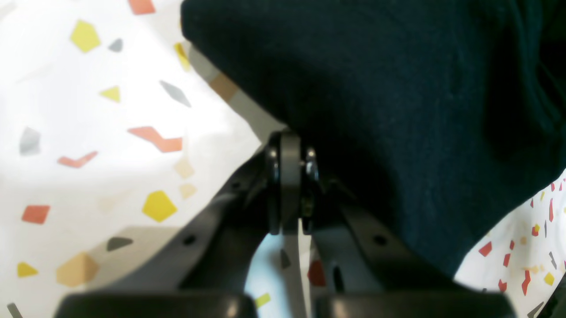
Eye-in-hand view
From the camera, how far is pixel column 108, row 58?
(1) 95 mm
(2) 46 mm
1
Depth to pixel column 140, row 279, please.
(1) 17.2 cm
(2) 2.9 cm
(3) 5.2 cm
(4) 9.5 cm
3
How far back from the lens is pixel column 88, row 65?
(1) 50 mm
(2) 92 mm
2
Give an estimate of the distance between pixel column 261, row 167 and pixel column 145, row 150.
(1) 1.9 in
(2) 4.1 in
1
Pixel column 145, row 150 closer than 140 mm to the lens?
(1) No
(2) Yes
2
